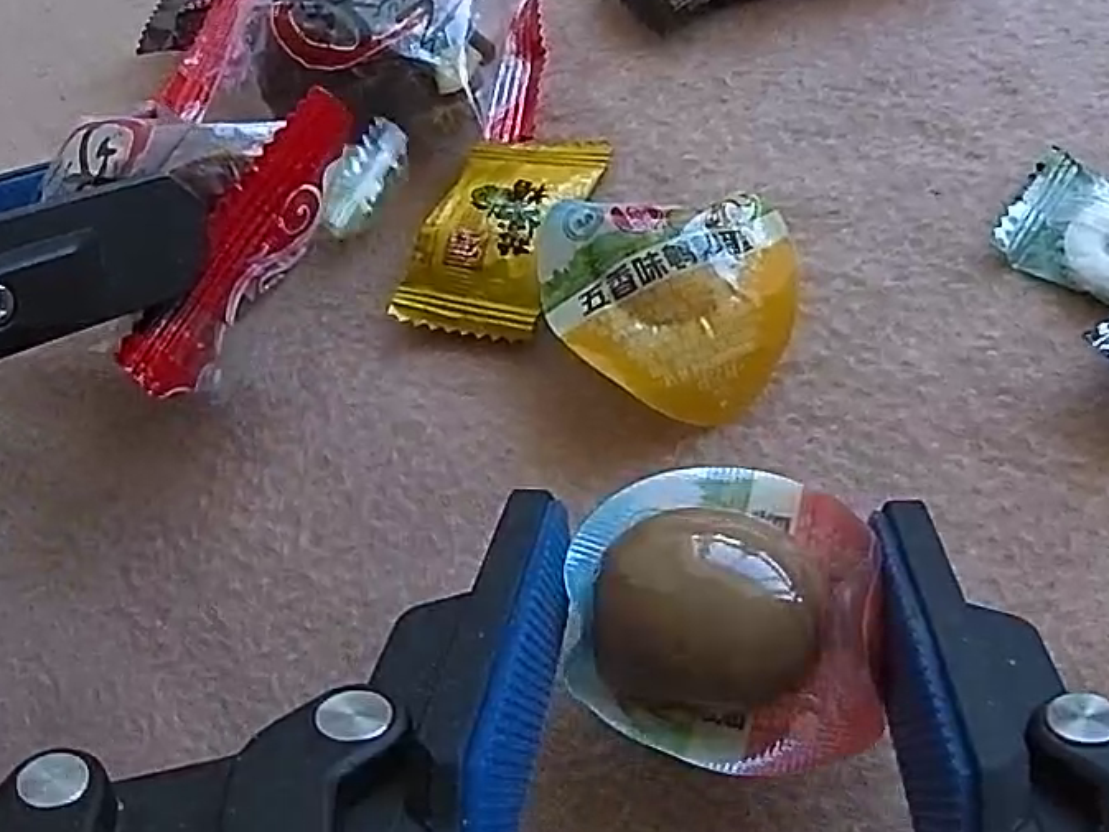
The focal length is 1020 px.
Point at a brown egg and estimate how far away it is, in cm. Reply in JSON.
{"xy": [702, 607], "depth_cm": 10.3}
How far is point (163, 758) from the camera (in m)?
0.128
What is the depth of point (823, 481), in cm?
14.7
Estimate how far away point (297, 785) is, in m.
0.066
